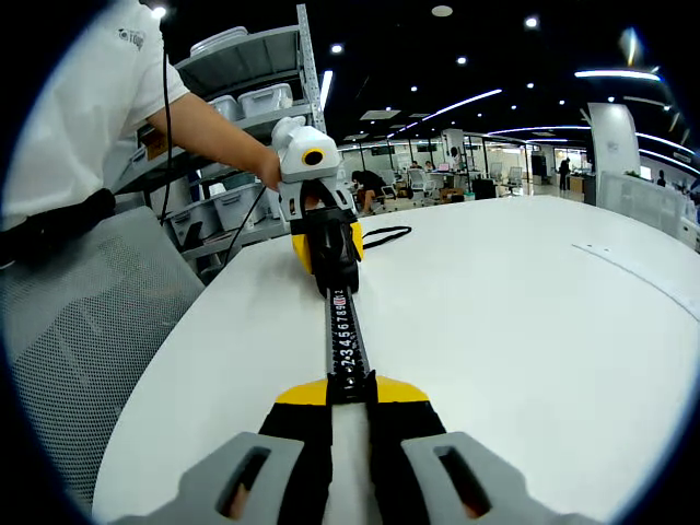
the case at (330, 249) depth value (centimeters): 22
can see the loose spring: No.
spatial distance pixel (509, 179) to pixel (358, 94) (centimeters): 401
